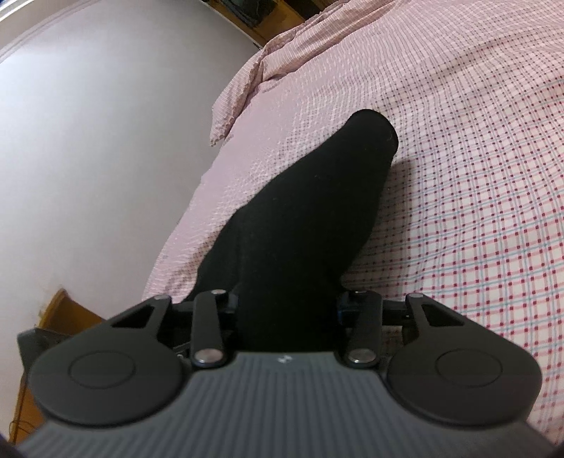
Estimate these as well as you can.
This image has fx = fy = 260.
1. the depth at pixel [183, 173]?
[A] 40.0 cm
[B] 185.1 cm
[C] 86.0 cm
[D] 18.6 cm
B
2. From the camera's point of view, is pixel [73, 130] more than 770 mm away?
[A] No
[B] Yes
B
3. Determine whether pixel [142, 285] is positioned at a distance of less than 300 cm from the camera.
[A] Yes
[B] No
A
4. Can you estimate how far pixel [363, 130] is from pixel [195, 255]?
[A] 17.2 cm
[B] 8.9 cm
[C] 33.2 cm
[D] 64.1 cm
C
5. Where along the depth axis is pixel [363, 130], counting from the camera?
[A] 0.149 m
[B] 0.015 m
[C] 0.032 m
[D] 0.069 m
A
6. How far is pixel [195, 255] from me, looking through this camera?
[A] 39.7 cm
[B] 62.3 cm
A
